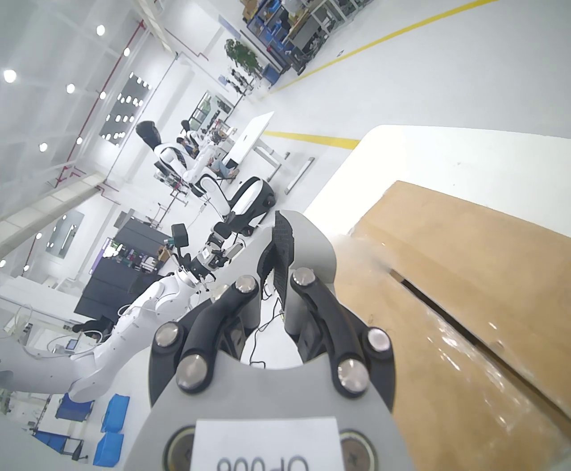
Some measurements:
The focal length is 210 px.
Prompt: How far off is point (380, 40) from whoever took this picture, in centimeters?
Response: 243.2 centimeters

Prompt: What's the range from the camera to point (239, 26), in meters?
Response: 4.519 meters

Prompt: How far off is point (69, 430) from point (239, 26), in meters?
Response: 9.227 meters

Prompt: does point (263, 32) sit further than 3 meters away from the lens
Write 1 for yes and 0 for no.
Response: 1

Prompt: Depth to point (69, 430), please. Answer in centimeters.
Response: 363.7 centimeters

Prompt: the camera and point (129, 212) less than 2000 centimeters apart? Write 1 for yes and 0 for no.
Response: 1

